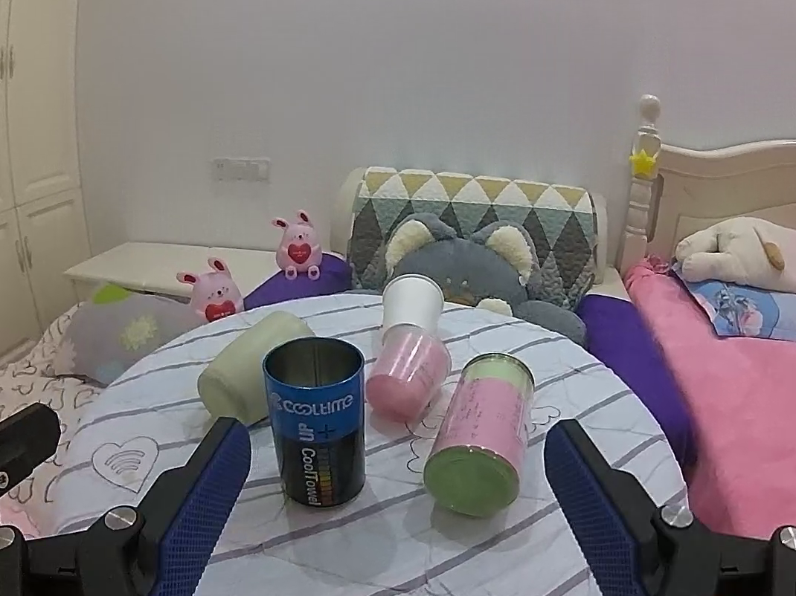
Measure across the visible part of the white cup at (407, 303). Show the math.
Real size: about 6.8 cm
Endpoints: (383, 301), (443, 306)
Size in the image = sqrt((443 - 383)^2 + (306 - 301)^2) = 60 px
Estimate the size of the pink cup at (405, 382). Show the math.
Real size: about 8.6 cm
Endpoints: (392, 419), (424, 331)
Size in the image = sqrt((424 - 392)^2 + (419 - 331)^2) = 94 px
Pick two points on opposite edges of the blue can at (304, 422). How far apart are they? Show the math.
Real size: about 6.0 cm
Endpoints: (270, 422), (363, 422)
Size in the image = 363 - 270 = 93 px
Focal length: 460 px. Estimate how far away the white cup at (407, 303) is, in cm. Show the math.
Depth = focal length * real size / size in the image = 460 * 6.8 / 60 = 52.1 cm
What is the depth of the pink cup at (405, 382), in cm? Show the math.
Depth = focal length * real size / size in the image = 460 * 8.6 / 94 = 42.1 cm
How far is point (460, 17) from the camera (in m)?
1.107
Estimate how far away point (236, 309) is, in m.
0.802
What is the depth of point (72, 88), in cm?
150.2
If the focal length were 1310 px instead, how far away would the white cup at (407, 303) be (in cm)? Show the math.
Depth = focal length * real size / size in the image = 1310 * 6.8 / 60 = 148.5 cm
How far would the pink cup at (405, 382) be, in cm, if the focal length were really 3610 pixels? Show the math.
Depth = focal length * real size / size in the image = 3610 * 8.6 / 94 = 330.3 cm
